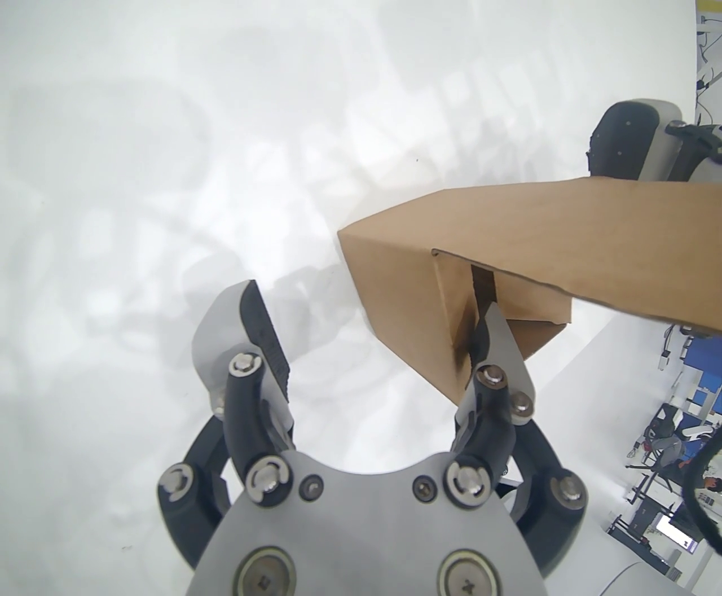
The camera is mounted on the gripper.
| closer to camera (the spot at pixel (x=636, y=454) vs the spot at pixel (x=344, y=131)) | The spot at pixel (x=344, y=131) |
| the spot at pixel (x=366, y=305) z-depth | 16.2 centimetres |
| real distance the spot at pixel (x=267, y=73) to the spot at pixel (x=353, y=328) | 13.8 centimetres |
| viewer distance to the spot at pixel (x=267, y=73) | 11.4 centimetres |
